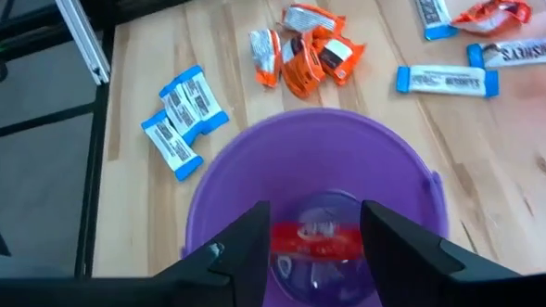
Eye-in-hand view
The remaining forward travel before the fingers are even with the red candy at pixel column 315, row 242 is 4.6 inches.
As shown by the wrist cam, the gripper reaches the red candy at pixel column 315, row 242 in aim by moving down.
